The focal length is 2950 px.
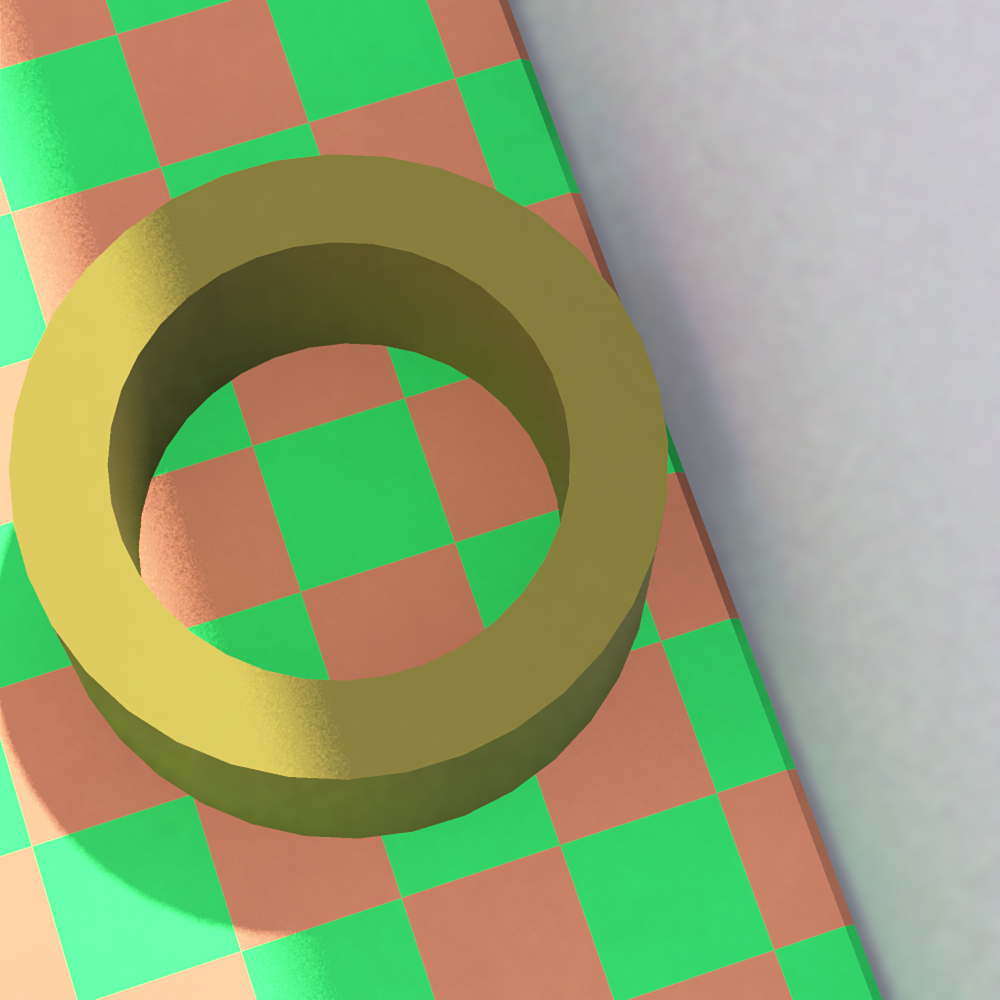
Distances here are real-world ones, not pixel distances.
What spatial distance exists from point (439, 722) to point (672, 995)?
72 millimetres

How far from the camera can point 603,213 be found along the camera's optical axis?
21.48 inches

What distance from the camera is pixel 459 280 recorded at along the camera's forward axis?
49.7 centimetres

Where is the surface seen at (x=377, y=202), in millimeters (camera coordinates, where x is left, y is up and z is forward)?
(21, 50, 498)

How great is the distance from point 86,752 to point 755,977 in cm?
12.3

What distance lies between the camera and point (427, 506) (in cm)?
53.2

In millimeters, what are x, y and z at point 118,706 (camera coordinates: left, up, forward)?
(62, -33, 477)

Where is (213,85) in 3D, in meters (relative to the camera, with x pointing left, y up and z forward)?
(0.054, 0.078, 0.557)

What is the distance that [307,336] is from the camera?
53.5 centimetres

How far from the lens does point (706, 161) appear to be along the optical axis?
1.457 ft

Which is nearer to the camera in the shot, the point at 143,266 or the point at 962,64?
the point at 962,64

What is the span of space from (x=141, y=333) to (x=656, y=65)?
98mm

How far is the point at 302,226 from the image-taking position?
1.628 feet

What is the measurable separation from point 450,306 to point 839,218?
14.4 centimetres

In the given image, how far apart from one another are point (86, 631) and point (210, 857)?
0.190ft

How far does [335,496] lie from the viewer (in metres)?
0.532

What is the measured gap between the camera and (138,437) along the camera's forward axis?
51.1 cm

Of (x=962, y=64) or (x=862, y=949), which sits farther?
(x=862, y=949)

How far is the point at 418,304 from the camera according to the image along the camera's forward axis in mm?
517

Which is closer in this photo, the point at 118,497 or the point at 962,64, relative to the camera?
the point at 962,64

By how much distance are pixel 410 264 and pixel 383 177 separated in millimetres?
15
